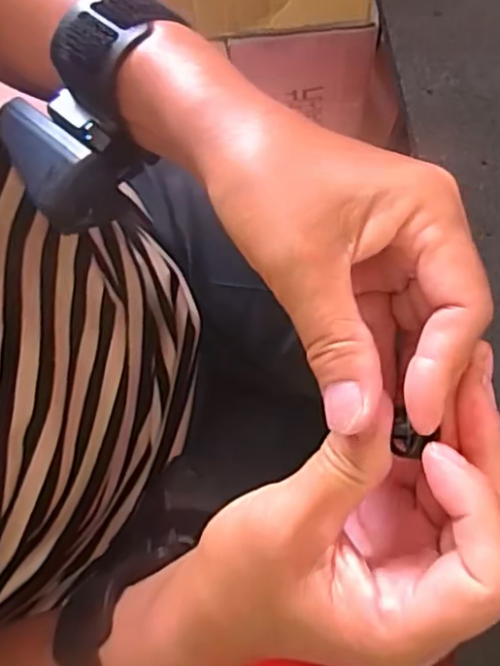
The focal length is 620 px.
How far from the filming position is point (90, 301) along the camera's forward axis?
31.9 centimetres

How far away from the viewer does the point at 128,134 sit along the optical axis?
0.837 ft

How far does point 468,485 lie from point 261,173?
0.114 metres

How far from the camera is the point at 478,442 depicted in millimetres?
197

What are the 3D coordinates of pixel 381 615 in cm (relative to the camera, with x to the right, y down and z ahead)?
(4.1, 8.1, 19.5)

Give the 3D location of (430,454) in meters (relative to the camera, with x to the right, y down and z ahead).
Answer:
(0.056, 0.035, 0.190)

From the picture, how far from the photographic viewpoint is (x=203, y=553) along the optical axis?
22.9cm

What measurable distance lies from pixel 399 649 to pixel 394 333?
0.329 ft

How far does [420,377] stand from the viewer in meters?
0.190

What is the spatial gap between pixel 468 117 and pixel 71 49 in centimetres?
18.7

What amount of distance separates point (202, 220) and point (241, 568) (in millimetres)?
276

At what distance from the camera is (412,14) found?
286 mm

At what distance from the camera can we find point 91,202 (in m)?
0.244

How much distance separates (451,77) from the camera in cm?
28.6

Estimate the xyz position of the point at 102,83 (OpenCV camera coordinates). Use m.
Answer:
(-0.056, -0.099, 0.236)

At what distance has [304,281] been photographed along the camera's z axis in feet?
0.624
